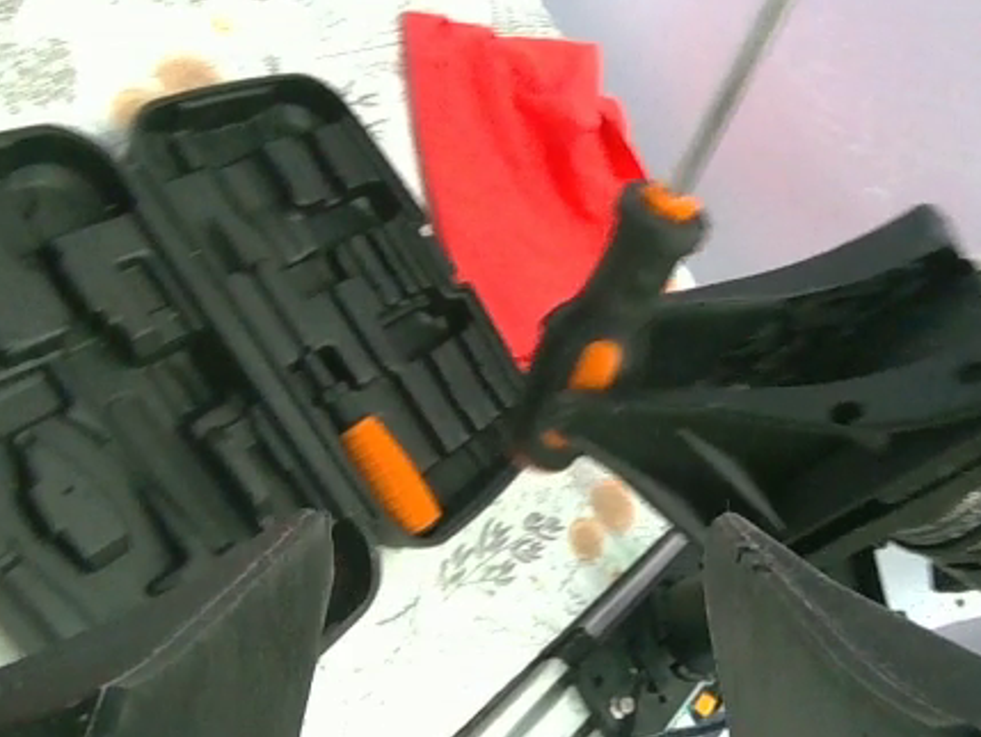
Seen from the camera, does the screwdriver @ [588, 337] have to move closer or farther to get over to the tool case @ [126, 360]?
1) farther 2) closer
1)
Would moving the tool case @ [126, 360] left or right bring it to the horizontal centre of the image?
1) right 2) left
1)
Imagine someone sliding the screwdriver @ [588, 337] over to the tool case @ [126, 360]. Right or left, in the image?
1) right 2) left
2)
